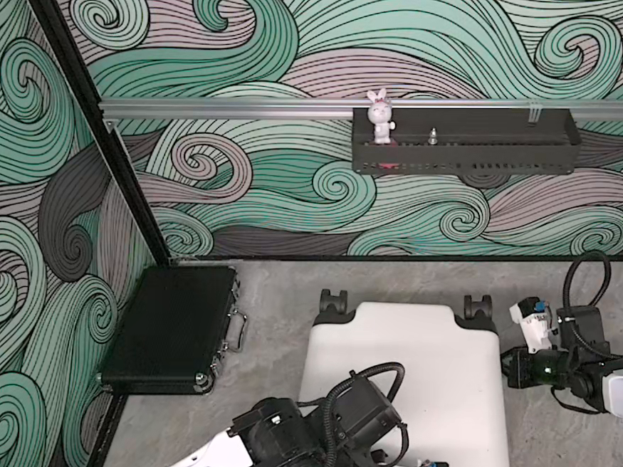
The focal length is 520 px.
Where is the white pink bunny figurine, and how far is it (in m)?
(379, 109), 0.902 m
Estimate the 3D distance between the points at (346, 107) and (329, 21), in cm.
14.9
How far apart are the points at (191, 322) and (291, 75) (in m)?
0.514
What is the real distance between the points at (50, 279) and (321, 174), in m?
0.545
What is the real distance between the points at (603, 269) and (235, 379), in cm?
71.2
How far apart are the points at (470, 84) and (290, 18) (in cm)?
33.7
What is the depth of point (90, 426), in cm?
98.0
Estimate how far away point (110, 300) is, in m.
1.054
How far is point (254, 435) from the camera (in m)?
0.480
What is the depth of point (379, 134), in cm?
93.8
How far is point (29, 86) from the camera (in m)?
0.819
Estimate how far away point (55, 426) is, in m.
0.879
